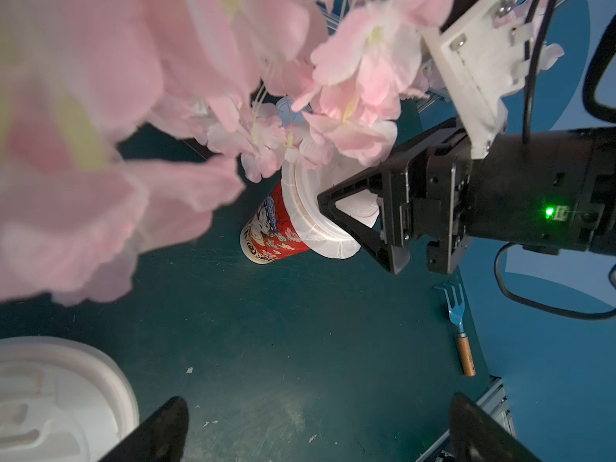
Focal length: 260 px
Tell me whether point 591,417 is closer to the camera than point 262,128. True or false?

false

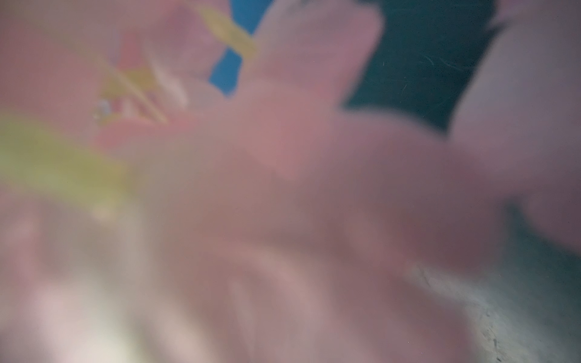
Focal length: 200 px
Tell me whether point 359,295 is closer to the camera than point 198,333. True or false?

false

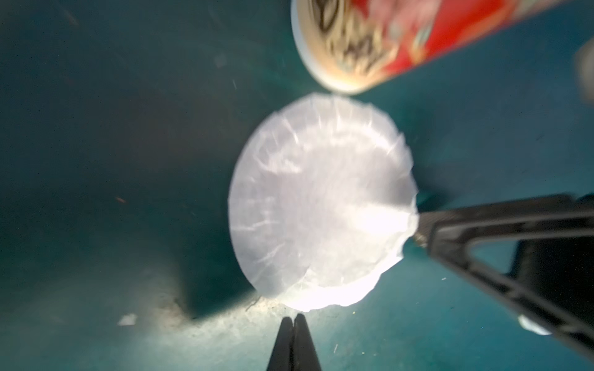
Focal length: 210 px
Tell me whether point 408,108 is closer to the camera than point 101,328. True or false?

false

